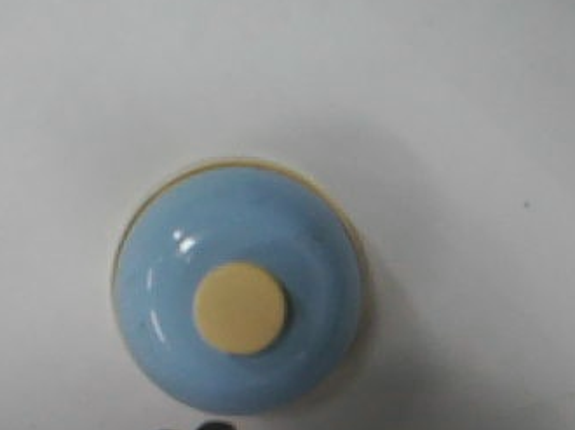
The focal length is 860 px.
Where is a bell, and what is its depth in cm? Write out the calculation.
Position in the image: (239, 289)
Endpoints: (148, 376), (326, 199)
Size in pixels = √((326 − 148)² + (376 − 199)²) = 251 px
Actual size ≈ 5.9 cm
Depth = focal length × actual size ÷ size in pixels = 860 × 5.9 ÷ 251 = 20.2 cm
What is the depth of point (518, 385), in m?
0.228
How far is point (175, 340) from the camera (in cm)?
19.4
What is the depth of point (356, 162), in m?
0.224
